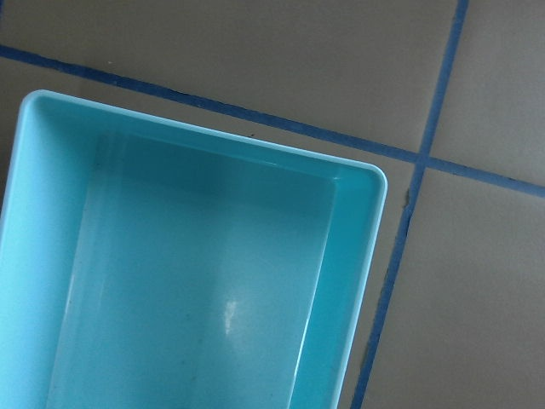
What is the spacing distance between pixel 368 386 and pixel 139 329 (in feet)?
0.74

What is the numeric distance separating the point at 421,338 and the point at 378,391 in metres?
0.07

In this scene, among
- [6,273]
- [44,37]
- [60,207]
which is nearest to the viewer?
[6,273]

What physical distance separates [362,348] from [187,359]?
0.17 metres

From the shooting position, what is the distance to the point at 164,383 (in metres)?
0.37

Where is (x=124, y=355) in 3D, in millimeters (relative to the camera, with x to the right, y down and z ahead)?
(-139, 143, 368)

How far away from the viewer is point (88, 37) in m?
0.35

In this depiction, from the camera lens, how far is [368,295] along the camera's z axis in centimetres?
37.9

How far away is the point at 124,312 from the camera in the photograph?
36.6 centimetres

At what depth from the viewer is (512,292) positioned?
0.39 m

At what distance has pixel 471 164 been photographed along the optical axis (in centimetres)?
37.7

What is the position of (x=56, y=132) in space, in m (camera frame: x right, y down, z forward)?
(-0.161, -0.053, 0.292)

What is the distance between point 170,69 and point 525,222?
1.207 ft

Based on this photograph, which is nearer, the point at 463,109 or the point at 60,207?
the point at 60,207

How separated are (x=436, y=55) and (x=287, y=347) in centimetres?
30.9

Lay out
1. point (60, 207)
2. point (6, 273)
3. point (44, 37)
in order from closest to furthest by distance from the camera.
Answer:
point (6, 273) < point (60, 207) < point (44, 37)

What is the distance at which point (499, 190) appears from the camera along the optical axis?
379mm

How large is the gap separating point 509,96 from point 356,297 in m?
0.26

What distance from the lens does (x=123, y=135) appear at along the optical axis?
14.02 inches

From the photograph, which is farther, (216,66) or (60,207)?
(216,66)

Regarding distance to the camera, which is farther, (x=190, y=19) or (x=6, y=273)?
(x=190, y=19)

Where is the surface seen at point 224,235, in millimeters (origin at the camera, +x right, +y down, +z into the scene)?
(-46, 30, 366)

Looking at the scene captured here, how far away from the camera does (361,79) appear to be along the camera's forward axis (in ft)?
1.21
